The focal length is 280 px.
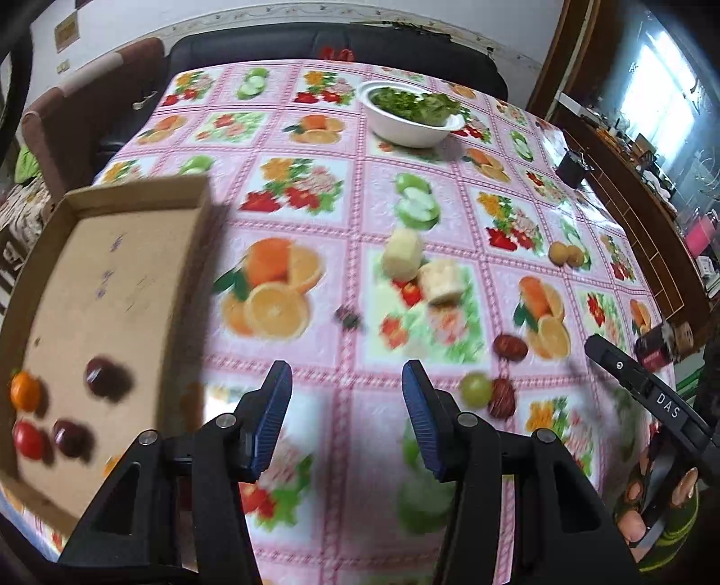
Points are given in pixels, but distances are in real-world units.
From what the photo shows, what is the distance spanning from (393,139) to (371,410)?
1.009 ft

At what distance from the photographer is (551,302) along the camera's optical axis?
0.225 m

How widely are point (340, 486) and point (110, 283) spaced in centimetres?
23.3

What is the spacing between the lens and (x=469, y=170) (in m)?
0.314

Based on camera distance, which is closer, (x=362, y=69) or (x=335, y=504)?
(x=335, y=504)

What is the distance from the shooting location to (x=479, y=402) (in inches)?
6.24

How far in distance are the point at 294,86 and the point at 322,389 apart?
43.9 cm

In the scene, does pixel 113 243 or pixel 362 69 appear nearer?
pixel 113 243

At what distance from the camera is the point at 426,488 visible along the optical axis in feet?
0.449

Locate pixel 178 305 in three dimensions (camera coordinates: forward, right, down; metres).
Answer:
(0.154, -0.107, 0.007)

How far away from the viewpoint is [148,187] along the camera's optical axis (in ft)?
0.651

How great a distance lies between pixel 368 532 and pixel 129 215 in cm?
33.4

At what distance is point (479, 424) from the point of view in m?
0.071

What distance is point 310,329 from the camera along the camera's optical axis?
0.608 feet

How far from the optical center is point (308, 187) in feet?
0.845

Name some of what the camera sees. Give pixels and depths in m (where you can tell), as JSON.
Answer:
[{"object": "cardboard tray", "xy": [112, 251], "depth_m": 0.187}, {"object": "red fruit", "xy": [27, 439]}, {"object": "green grape", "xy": [475, 388], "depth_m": 0.158}]

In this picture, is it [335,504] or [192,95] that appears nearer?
[335,504]

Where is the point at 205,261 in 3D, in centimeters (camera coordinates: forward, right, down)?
(20.2, -11.3, -2.7)
